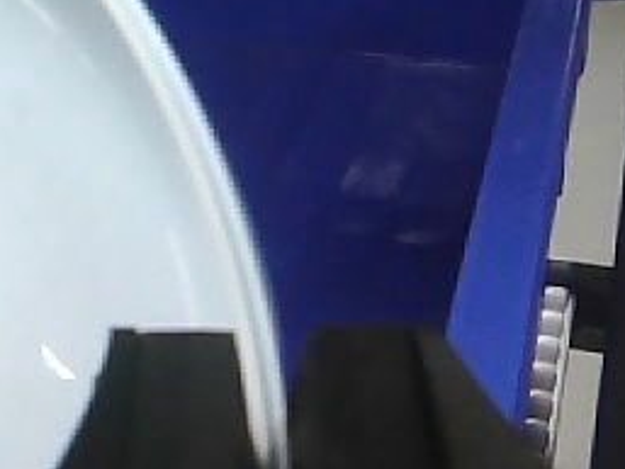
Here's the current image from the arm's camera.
Looking at this photo, what's the depth of the point at <268, 438>? Round it.
Answer:
~10 centimetres
How far is the point at <407, 336> from me, looking through this camera? Round it.
Answer:
~12 centimetres
20 centimetres: is the point at <295, 285> farther than that from the camera?
Answer:
Yes
The point at <339, 71> or the point at <96, 275>, which one's closer?
Answer:
The point at <96, 275>
distance from camera to the point at <494, 256>? Round it.
Answer:
~30 centimetres
